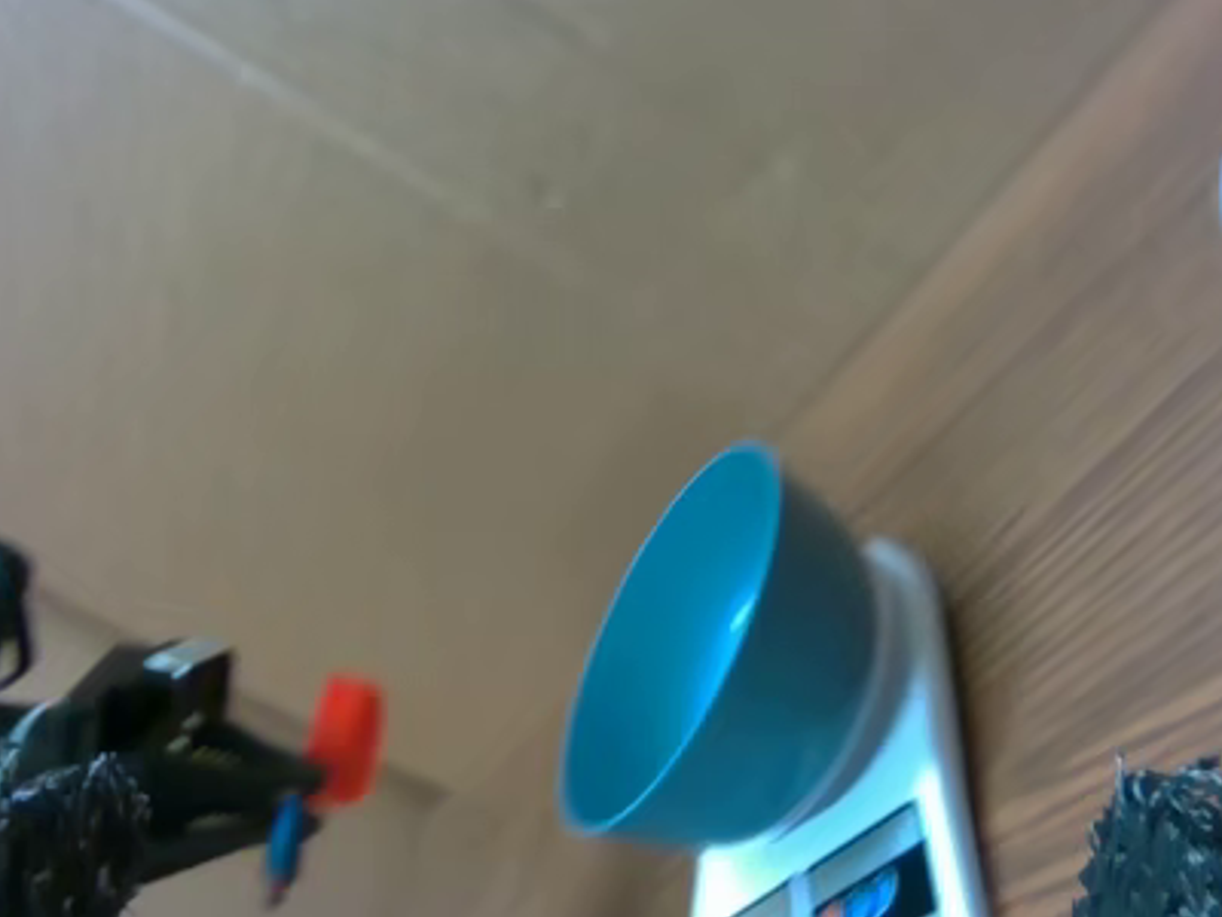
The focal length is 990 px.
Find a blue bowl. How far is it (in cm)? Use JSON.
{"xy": [731, 664], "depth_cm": 32.4}
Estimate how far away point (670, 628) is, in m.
0.479
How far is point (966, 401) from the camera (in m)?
0.481
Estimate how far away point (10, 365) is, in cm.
82.4
